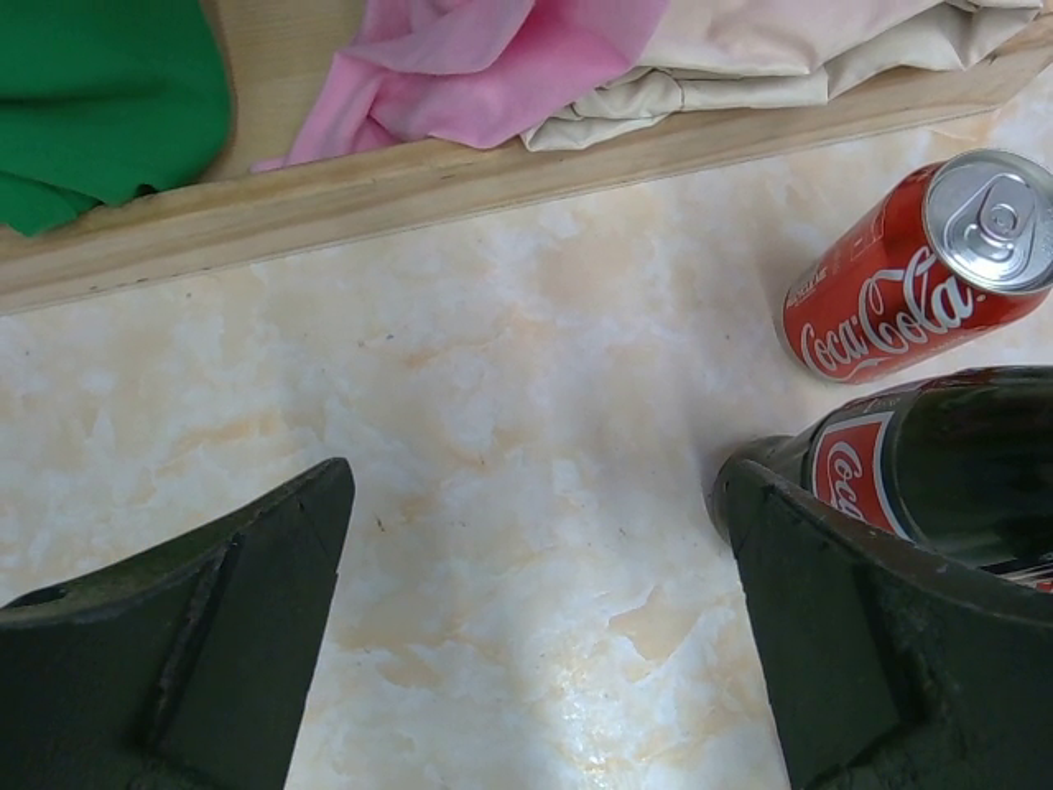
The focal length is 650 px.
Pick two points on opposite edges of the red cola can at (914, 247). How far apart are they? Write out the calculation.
Real size: about 6.2 cm
Edge pixels: (891, 193), (956, 345)
Size in the image = sqrt((956 - 891)^2 + (345 - 193)^2) = 165 px
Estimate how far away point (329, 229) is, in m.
0.328
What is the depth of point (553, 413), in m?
0.315
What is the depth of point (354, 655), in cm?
28.8
